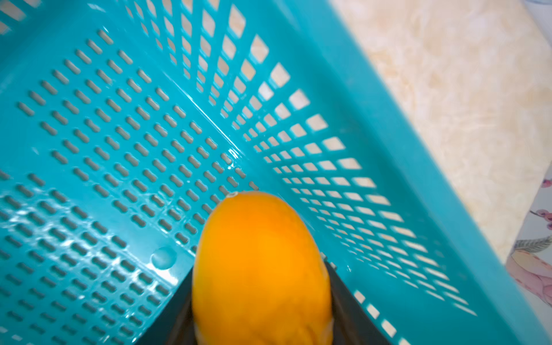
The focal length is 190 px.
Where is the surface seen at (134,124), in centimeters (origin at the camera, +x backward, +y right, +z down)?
(-12.9, -9.0, -2.6)

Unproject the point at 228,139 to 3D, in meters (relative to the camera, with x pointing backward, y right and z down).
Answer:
(-0.145, -0.031, -0.018)

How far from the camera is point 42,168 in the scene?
0.118m

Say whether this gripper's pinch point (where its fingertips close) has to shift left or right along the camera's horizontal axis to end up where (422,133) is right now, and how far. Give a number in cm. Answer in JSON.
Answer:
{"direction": "right", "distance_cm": 15.0}

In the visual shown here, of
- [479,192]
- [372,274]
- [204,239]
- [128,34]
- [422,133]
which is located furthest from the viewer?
[479,192]

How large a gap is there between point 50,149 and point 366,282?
25.1 cm

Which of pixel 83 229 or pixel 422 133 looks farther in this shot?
pixel 422 133

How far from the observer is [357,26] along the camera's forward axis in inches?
6.40

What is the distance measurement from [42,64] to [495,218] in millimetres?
437

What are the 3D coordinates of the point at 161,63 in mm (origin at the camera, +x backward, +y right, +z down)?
(-128, -72, -63)

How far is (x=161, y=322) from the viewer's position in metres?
0.065

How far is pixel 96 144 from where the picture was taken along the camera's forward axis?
12.4 centimetres

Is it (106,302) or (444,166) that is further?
(444,166)

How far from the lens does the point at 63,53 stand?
115 mm

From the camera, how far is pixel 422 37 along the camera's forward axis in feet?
0.591

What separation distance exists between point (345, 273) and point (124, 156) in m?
0.200

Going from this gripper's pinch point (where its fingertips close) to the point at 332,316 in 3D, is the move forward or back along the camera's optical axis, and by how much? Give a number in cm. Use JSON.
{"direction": "back", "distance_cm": 2.4}

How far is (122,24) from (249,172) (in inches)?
4.70

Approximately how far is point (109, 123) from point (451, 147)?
30.5cm

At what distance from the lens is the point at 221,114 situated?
134 millimetres

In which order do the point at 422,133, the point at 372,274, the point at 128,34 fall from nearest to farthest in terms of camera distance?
the point at 128,34 → the point at 372,274 → the point at 422,133

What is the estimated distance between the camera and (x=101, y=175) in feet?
0.415

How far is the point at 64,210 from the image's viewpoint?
0.404 feet

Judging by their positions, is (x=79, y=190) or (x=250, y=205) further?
(x=79, y=190)

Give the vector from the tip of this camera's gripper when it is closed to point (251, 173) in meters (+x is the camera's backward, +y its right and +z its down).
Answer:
(-0.056, -0.015, -0.045)

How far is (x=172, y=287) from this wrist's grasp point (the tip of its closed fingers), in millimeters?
95

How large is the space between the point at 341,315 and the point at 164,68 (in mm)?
157
